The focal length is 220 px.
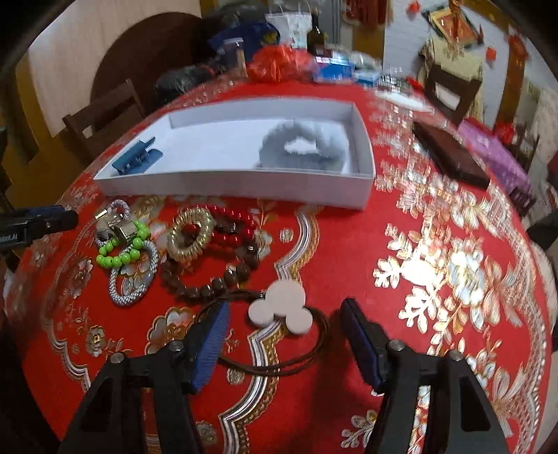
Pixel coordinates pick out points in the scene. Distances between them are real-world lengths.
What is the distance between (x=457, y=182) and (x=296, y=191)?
0.217 m

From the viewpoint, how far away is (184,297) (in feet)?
0.440

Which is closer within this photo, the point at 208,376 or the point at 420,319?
the point at 208,376

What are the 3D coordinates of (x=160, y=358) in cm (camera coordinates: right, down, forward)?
(-4.5, 4.2, 6.4)

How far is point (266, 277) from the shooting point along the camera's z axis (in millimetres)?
140

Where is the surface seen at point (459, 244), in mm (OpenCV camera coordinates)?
(160, -4, 144)

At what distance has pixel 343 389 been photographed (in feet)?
0.313

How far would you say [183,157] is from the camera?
24.6cm

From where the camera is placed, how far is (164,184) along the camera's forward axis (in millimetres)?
186

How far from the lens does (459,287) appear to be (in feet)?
0.398

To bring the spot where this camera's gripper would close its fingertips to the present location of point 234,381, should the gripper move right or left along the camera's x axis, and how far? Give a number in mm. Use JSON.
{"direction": "left", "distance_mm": 27}

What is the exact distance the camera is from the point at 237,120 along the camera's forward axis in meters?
0.310

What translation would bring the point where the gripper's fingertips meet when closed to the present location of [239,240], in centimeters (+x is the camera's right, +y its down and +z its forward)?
(-2.9, -4.2, 1.5)

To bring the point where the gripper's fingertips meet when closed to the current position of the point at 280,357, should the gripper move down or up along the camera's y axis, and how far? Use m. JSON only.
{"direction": "down", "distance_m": 0.025}

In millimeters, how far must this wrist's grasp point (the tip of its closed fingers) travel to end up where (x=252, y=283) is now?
26

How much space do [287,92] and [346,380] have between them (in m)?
0.556

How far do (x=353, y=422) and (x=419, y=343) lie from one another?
6.2 cm

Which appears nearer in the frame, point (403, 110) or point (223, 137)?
point (223, 137)

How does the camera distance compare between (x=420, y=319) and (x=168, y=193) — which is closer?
(x=420, y=319)

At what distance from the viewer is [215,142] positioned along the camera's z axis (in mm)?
261

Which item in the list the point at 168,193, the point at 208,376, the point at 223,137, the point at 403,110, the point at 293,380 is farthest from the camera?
the point at 403,110

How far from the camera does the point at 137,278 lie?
0.145 m

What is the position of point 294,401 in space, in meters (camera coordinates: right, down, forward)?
(0.007, 0.082, 0.094)

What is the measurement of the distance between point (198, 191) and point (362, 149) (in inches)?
6.66

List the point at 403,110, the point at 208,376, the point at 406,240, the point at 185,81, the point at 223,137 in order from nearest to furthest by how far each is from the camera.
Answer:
the point at 208,376, the point at 406,240, the point at 223,137, the point at 403,110, the point at 185,81

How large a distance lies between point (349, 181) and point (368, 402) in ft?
0.483

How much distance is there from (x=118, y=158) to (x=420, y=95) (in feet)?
3.009
